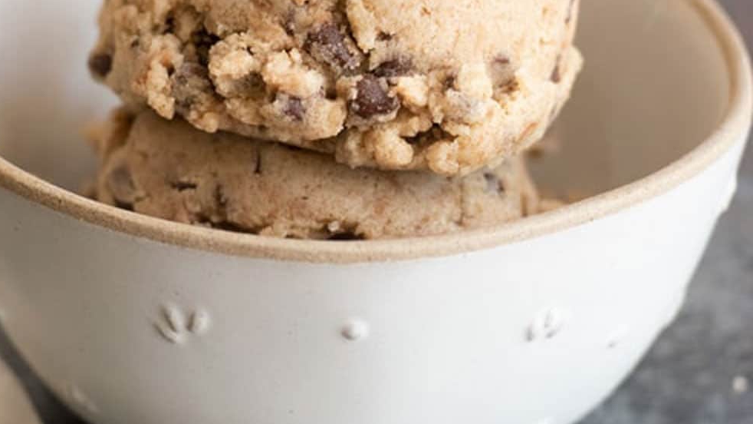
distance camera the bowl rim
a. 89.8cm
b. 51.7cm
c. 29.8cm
c
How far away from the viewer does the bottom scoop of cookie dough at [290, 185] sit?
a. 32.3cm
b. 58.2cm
a
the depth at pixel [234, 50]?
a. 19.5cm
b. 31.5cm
b
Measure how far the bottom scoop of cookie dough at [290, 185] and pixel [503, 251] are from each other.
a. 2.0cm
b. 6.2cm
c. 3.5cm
c
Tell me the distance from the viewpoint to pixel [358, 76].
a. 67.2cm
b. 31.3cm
b
